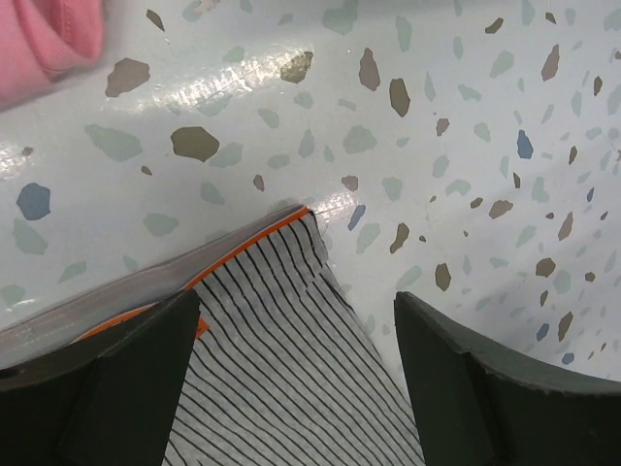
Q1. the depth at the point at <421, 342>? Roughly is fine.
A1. 11 cm.

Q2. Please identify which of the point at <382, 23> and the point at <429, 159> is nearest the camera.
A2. The point at <382, 23>.

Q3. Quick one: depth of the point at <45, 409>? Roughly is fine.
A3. 6 cm.

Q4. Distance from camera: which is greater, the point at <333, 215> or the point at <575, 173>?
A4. The point at <575, 173>.

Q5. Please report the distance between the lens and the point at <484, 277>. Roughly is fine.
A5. 27 cm.

